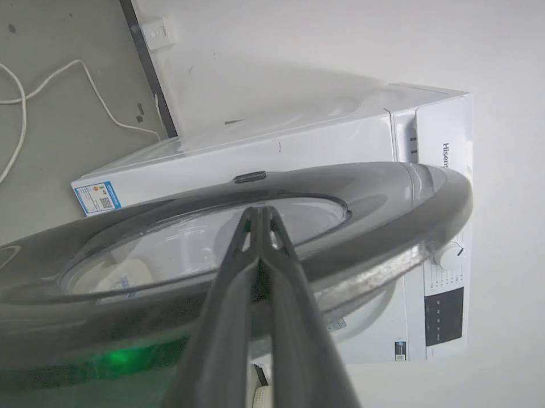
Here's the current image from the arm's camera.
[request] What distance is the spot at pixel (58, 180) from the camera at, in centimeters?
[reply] Looks like 61.7 cm.
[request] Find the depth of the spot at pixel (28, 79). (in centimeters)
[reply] 57.5 cm.
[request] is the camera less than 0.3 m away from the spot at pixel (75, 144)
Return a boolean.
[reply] false
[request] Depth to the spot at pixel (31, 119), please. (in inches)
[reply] I'd estimate 22.5 in.
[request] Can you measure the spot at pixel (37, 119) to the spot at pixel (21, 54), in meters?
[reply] Estimated: 0.150 m.
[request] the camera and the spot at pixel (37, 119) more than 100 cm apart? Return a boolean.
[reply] false
